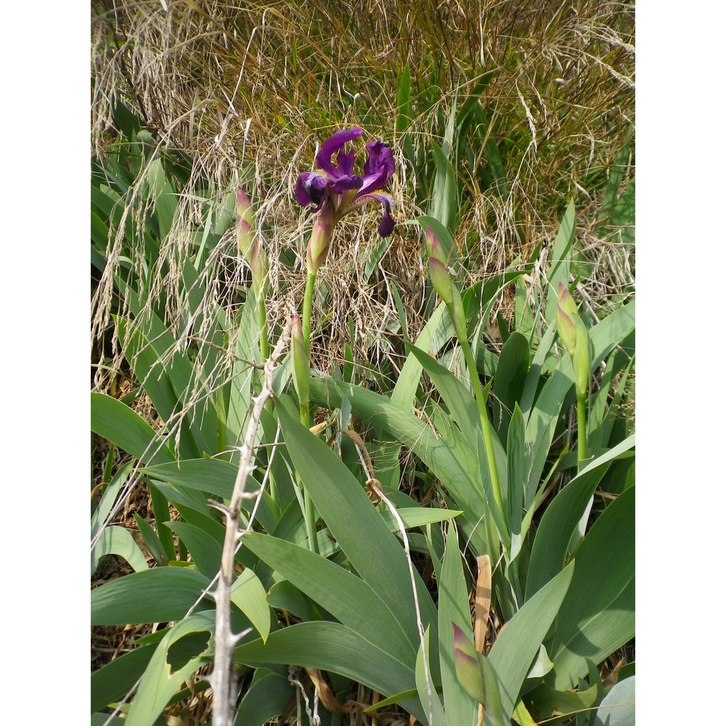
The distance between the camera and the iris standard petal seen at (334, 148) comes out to thirty-two inches.
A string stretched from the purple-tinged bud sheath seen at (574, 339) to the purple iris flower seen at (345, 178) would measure nine inches.
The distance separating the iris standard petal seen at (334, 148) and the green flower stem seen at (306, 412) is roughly nine inches.
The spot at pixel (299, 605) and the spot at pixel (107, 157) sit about twenty-one inches from each other.
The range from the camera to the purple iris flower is thirty-one inches.
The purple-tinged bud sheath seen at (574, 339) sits thirty-two inches from the camera.
